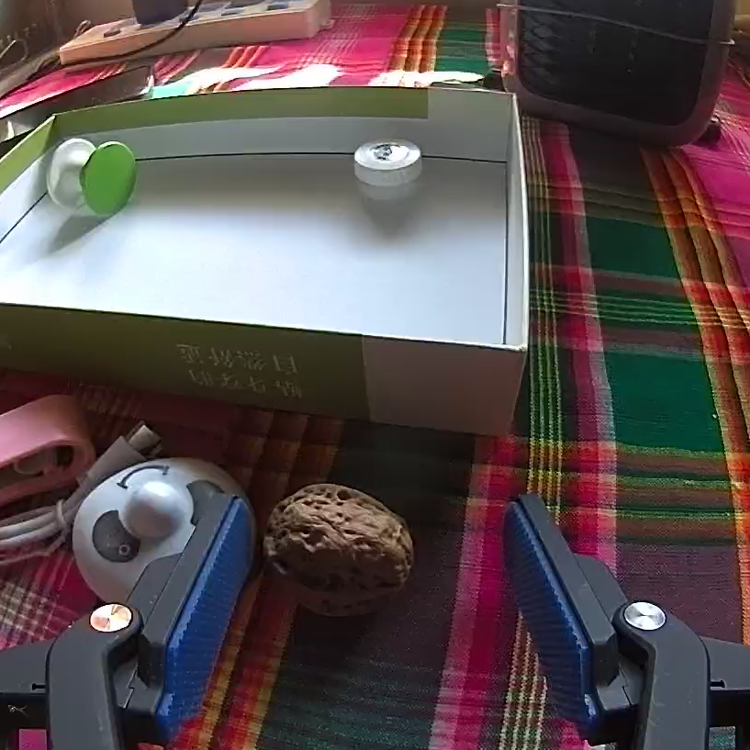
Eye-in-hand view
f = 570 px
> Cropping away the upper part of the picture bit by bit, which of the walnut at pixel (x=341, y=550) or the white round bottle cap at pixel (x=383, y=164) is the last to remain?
the walnut
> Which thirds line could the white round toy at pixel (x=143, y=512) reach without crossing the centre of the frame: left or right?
left
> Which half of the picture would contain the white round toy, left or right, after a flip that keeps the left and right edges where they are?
left
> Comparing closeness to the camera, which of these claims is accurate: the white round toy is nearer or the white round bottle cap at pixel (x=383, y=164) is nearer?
the white round toy is nearer
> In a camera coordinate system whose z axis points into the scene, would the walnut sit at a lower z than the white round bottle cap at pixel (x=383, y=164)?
yes
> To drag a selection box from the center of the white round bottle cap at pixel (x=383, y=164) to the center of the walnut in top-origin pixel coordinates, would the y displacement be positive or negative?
positive
